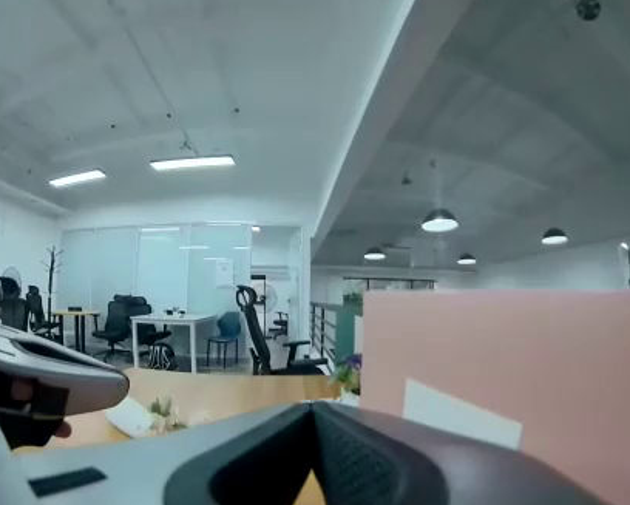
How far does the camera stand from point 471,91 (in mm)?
2319

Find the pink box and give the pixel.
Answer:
[552, 376]

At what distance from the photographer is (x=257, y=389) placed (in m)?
0.641

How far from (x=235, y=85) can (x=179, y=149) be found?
1.741m

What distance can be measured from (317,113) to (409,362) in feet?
12.098

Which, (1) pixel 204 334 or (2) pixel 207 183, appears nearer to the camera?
(1) pixel 204 334

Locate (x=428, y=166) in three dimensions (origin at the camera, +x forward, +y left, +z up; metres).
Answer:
(3.821, -1.979, 1.559)

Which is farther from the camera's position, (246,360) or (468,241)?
(468,241)

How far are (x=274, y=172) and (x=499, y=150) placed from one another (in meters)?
3.920

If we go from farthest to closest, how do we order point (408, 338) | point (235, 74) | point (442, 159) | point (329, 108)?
point (442, 159) > point (329, 108) > point (235, 74) > point (408, 338)

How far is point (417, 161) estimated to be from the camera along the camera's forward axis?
3737 mm

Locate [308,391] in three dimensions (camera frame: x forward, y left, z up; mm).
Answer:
(646, 21, -433)

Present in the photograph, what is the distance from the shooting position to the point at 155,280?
3.635 m

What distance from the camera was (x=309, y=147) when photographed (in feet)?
12.779

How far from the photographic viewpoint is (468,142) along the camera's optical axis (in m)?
3.155

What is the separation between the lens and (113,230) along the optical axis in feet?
12.102

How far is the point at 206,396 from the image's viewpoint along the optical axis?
0.566 metres

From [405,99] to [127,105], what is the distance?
3719mm
